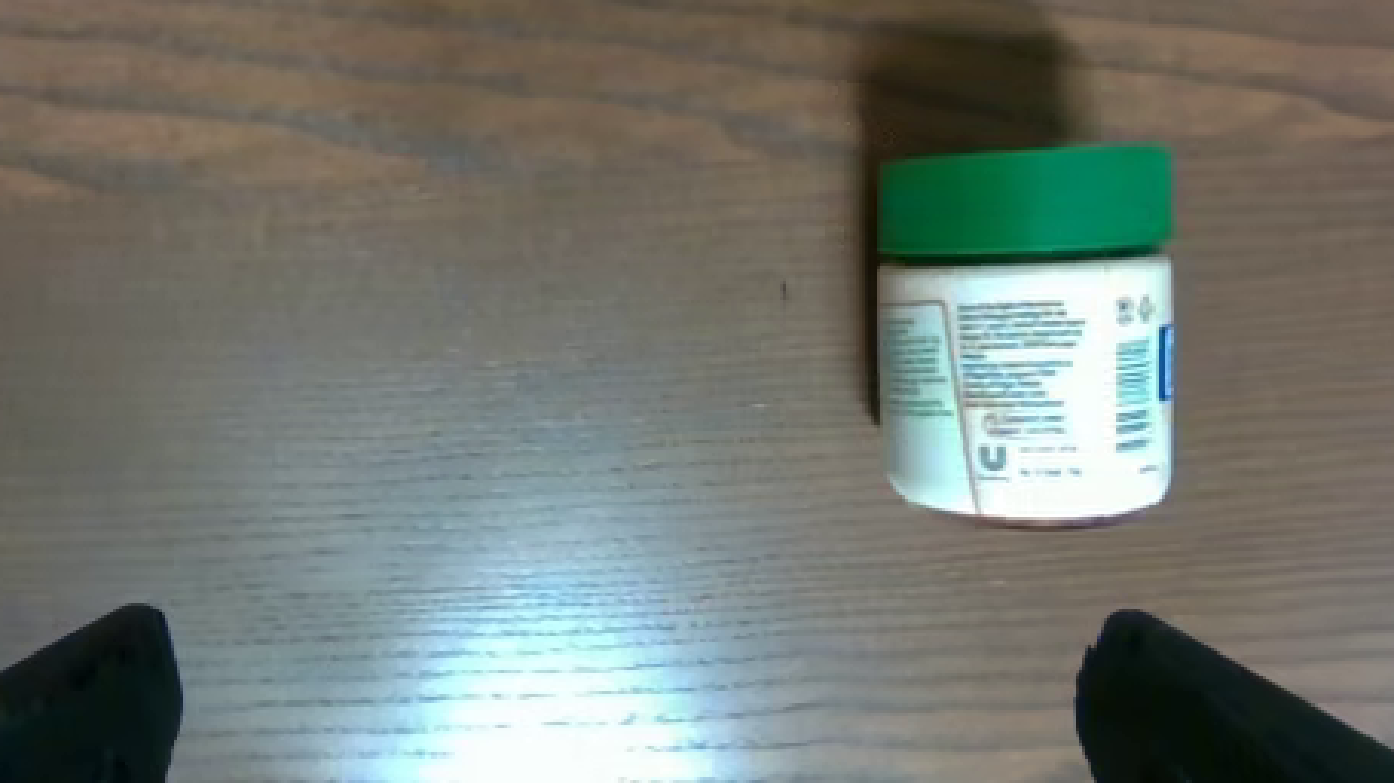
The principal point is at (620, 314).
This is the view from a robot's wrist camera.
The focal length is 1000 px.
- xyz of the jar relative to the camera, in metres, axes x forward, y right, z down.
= (0.211, 0.086, -0.010)
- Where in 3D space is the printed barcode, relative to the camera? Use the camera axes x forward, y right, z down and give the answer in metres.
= (0.213, 0.111, 0.008)
